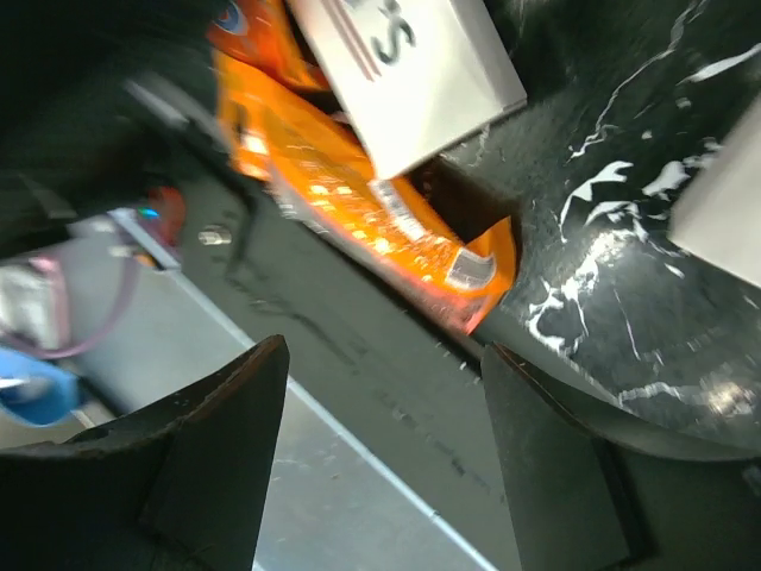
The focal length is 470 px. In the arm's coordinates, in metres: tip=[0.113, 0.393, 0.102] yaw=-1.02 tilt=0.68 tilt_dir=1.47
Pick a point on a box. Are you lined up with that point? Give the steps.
Box: at (421, 74)
Going straight down, the gripper lands at: (461, 278)
Offset right in the picture ≈ -0.017 m
Offset up in the picture ≈ 0.079 m
Picture right, in the arm's axes = (cos(yaw), sin(yaw)) = (cos(-1.02), sin(-1.02)) = (0.523, -0.852)
Picture up, in the arm's axes = (-sin(yaw), cos(yaw)) = (0.852, 0.523)
Move = offset right × picture right + offset up × picture up = -0.017 × (0.523, -0.852) + 0.079 × (0.852, 0.523) = (0.058, 0.056) m
New position = tip + move = (0.113, 0.393) + (0.058, 0.056) = (0.171, 0.449) m
Length of the move = √(0.058² + 0.056²) = 0.081 m
Lined up (within 0.02 m)? 0.081 ≥ 0.02, so no
